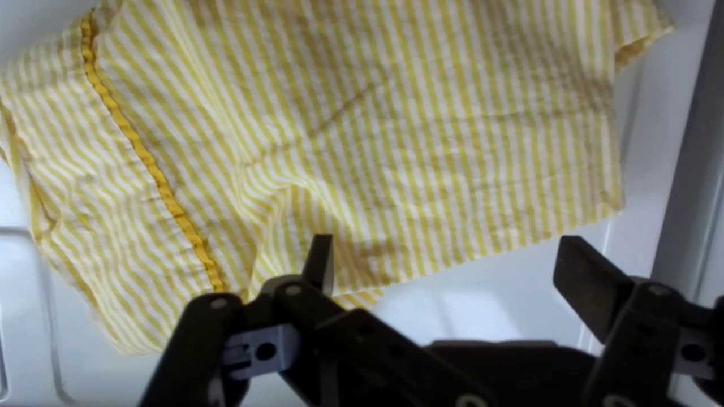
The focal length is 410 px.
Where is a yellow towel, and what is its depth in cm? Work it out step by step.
Pixel: (429, 125)
Endpoints: (14, 177), (620, 177)
Size in the image = 620 − 14 = 606 px
Physical size ≈ 36.5 cm
Distance from the camera = focal length × physical size ÷ size in the image = 410 × 36.5 ÷ 606 = 24.7 cm
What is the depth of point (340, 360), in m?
0.09
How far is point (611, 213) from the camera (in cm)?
25.7
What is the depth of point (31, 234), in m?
0.26
